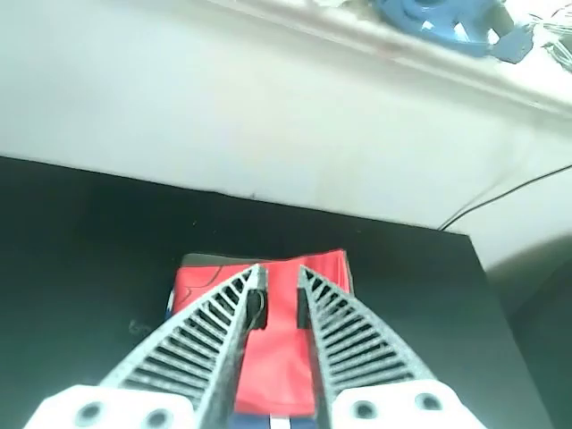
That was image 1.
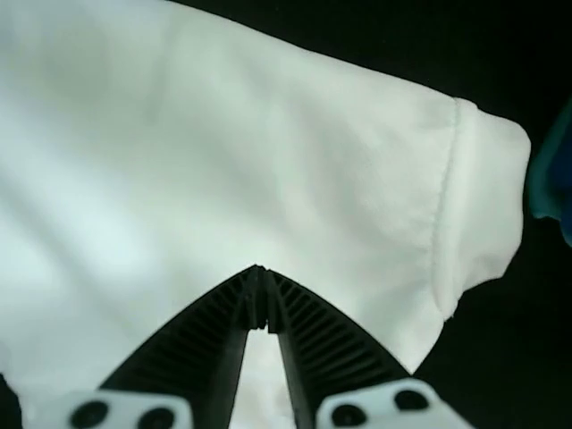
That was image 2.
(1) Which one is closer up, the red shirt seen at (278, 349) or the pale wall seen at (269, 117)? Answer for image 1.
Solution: The red shirt.
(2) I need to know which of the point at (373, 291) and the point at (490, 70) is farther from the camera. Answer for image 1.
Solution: The point at (373, 291).
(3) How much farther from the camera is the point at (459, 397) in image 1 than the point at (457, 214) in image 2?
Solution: 27.9 cm.
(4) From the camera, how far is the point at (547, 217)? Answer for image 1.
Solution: Approx. 60.9 cm.
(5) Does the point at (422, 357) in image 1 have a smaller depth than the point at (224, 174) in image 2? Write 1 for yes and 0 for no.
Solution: 0
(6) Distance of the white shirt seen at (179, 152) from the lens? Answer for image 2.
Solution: Approx. 16.1 cm.
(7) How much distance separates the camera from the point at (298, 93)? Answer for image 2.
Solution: Approx. 15.6 cm.
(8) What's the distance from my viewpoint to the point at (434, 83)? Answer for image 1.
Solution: Approx. 40.3 cm.
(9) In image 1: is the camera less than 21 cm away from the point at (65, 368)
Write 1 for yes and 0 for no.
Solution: 0
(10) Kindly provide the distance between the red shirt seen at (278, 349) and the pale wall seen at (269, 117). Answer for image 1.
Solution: Approx. 24.3 cm.
